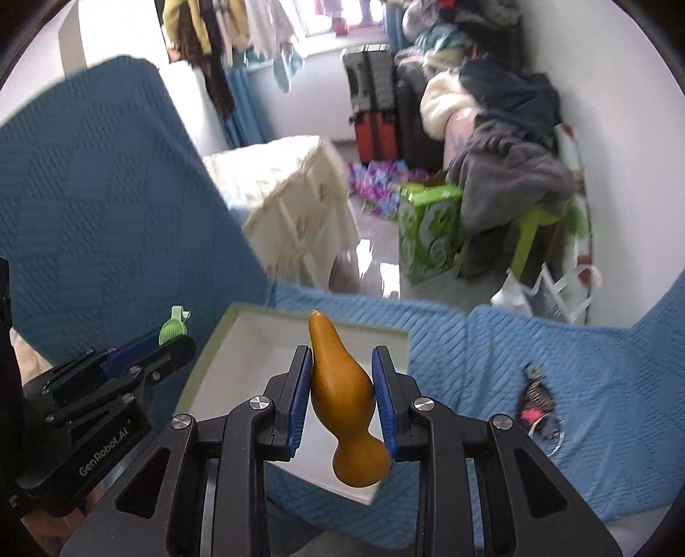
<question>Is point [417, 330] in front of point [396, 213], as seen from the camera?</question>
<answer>yes</answer>
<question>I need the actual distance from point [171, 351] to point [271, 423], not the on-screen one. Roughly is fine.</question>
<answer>9 centimetres</answer>
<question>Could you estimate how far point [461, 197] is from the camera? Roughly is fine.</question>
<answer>74 centimetres</answer>
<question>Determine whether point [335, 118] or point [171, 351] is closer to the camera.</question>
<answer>point [171, 351]</answer>
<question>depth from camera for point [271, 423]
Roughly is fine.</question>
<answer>7 centimetres</answer>
